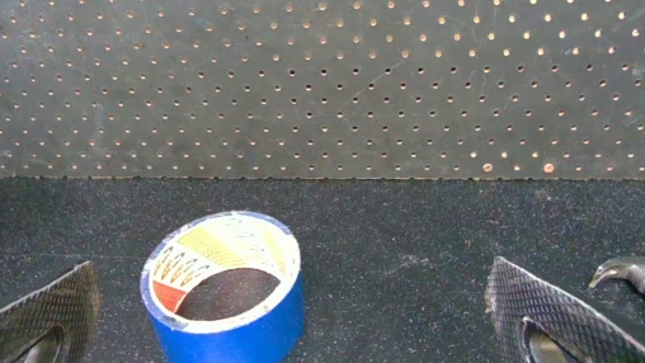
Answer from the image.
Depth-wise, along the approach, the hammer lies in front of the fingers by 4.9 inches.
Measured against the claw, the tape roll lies left.
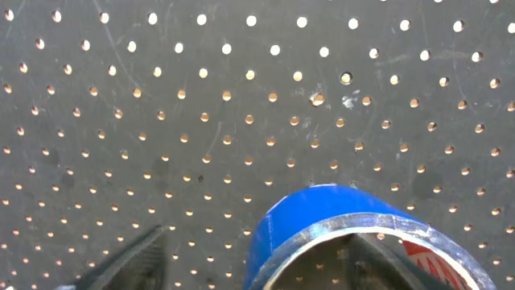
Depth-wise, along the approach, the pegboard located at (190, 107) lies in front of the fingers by 2.8 inches.
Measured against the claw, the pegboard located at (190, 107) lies left.
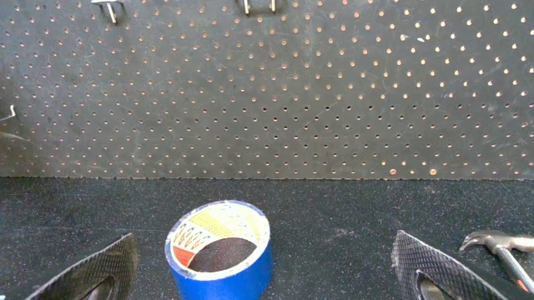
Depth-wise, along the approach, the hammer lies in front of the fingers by 4.8 inches.
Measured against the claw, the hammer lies right.
